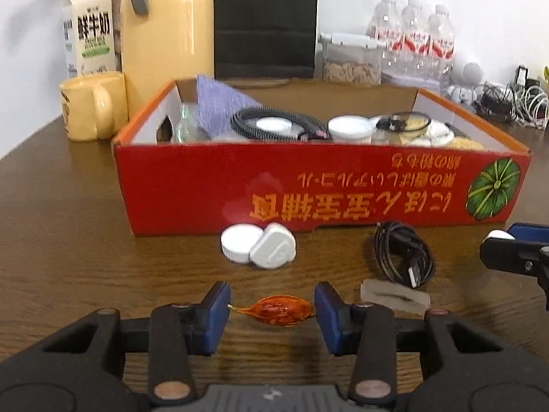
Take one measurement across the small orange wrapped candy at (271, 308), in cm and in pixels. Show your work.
Real size ≈ 1.6 cm
Endpoints: (271, 295), (271, 325)
Apparent size = 325 - 295 = 30 px
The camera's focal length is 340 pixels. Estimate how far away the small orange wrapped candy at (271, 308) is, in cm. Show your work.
Depth = focal length * real size / apparent size = 340 * 1.6 / 30 = 18.1 cm
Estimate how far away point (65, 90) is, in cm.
37.4
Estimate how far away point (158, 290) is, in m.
0.194
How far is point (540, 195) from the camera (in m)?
0.327
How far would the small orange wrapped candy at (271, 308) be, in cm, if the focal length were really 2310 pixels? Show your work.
Depth = focal length * real size / apparent size = 2310 * 1.6 / 30 = 123.2 cm
